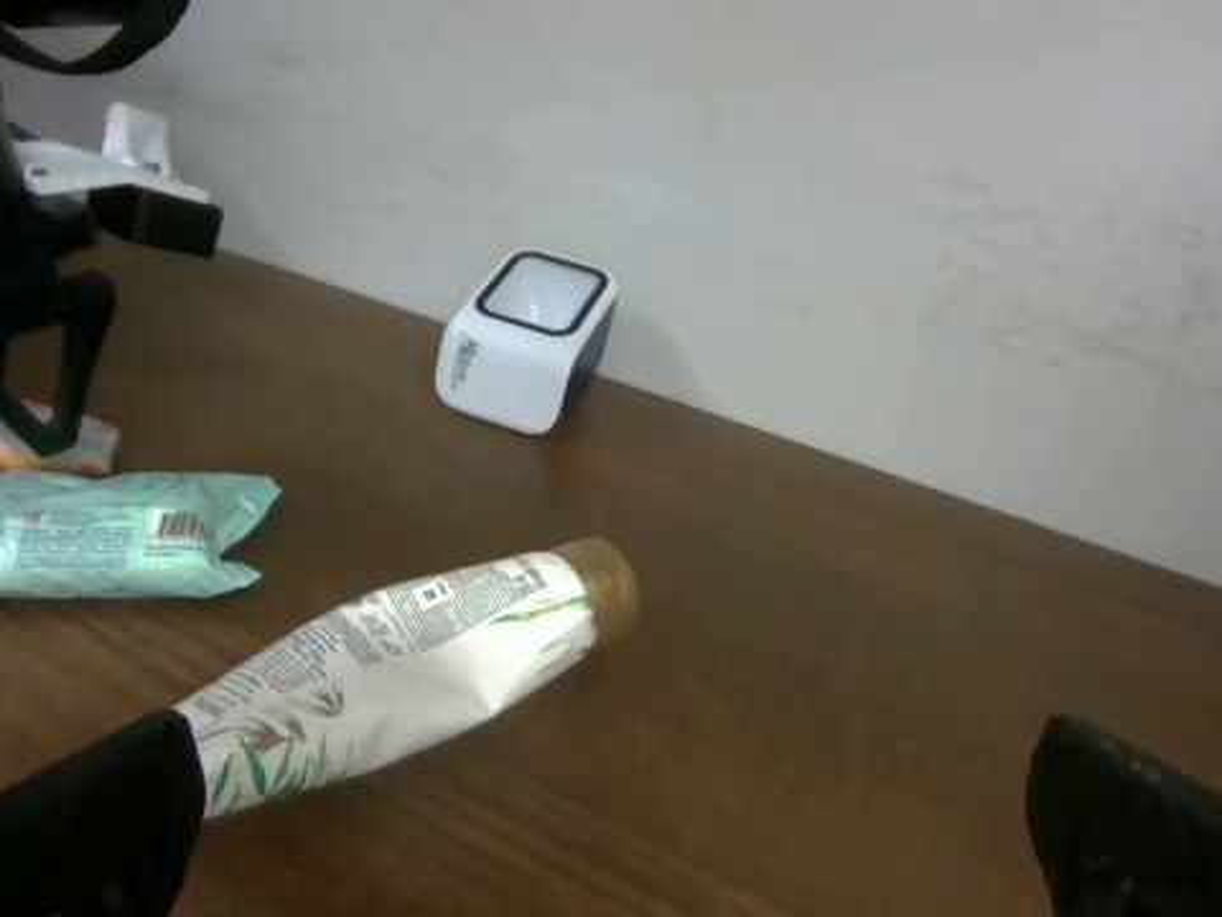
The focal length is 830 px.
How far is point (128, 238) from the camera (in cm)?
34.9
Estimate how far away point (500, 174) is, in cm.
63.8
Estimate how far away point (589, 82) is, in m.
0.59
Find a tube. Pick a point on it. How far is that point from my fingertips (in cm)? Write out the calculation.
Where the fingertips would meet: pixel (602, 759), depth: about 9.5 cm
Tube: pixel (426, 653), depth: about 30.2 cm
Ahead = object depth - fingertip depth = 30.2 - 9.5 = 20.7 cm
Right of the fingertips: about -6.5 cm
Down from the fingertips: about 3.8 cm
Total distance = sqrt(ahead^2 + right^2 + down^2) = sqrt(20.7^2 + (-6.5)^2 + 3.8^2) = 22.0 cm
